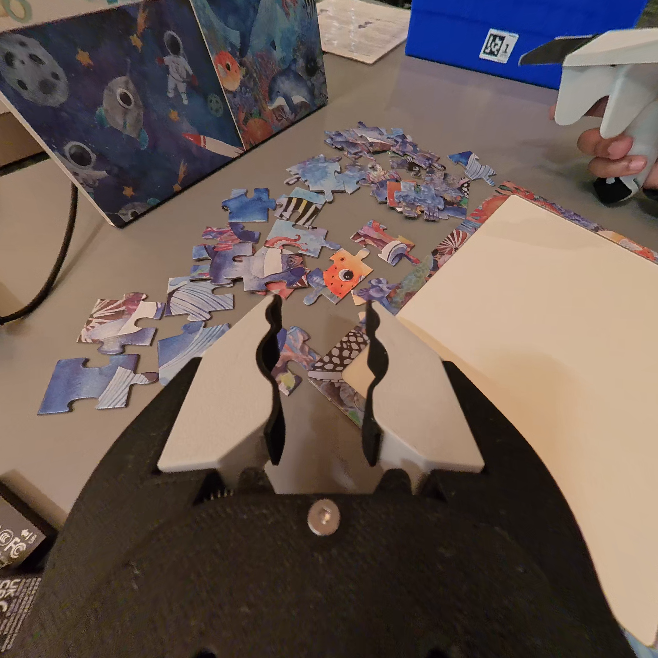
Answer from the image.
farthest of the blue bin near column 498, row 35 and the puzzle tray near column 534, row 338 ... the blue bin
depth of the spot at column 620, row 144 ... 23.4 centimetres
the picture box near column 124, row 107 vs the spot at column 62, row 388 depth delta ... 4.2 centimetres
distance from the spot at column 62, row 388 to the picture box near column 124, row 107 ... 20.6 centimetres
